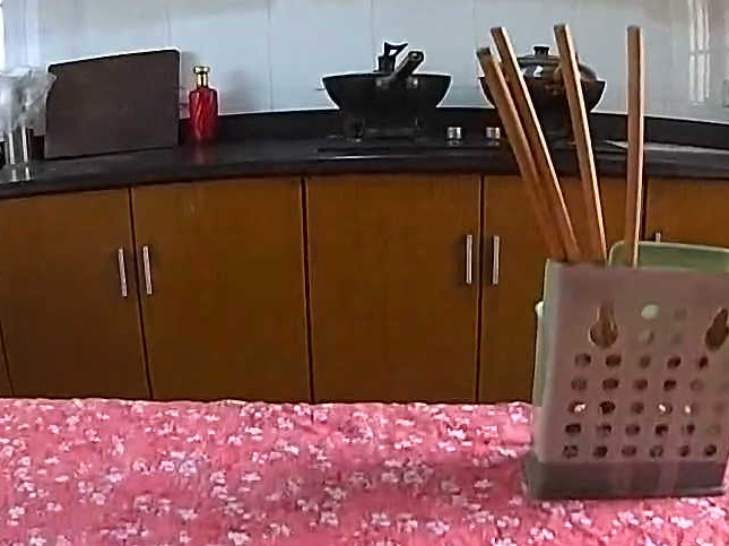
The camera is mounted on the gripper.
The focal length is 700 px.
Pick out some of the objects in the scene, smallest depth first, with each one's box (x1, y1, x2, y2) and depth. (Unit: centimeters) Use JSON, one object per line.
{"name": "wooden cabinet", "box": [305, 175, 480, 402], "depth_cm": 144.4}
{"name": "wooden cabinet", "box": [131, 179, 311, 401], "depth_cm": 145.0}

